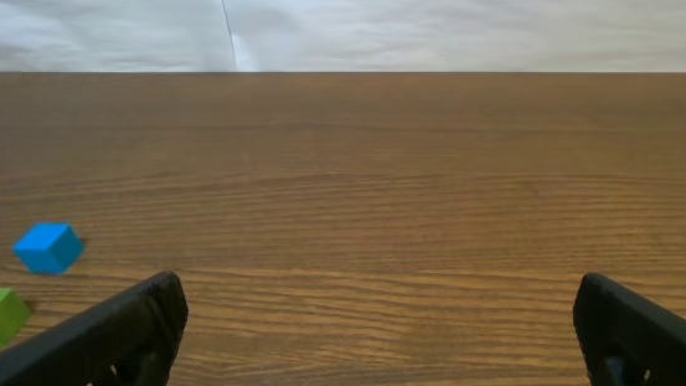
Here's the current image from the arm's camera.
To head to the small blue cube at 47,248, should the small green plastic-looking cube at 5,310 move down or up in the image? up
Should the gripper move to the right or to the left in order to pull away from the small blue cube at 47,248? right
Quick check: is the hand left or right of the small green plastic-looking cube at 5,310 in the frame? right
Would a 6.4 cm advance along the gripper axis leave the fingertips short of the level of the small blue cube at 47,248? yes
Does forward motion of 21 cm put the gripper's fingertips on the near side of the point level with the small green plastic-looking cube at 5,310? no
